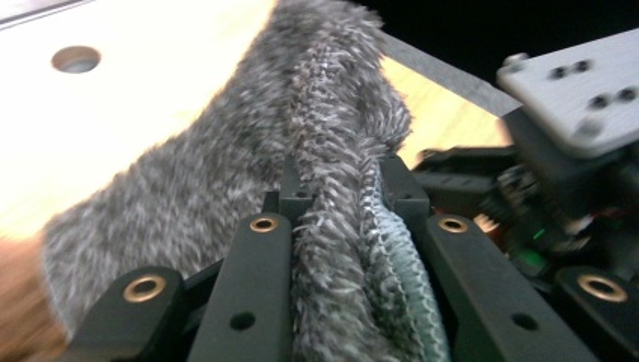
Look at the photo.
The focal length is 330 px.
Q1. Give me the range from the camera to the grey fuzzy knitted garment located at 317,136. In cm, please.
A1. Looks like 9.8 cm.

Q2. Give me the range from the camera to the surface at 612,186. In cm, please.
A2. Looks like 11.5 cm.

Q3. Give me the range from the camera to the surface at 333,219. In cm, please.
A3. Looks like 8.0 cm.

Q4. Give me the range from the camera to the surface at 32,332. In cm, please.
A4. Looks like 19.2 cm.

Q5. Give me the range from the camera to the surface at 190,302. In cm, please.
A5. Looks like 6.8 cm.

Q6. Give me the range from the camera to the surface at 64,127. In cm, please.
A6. Looks like 28.0 cm.

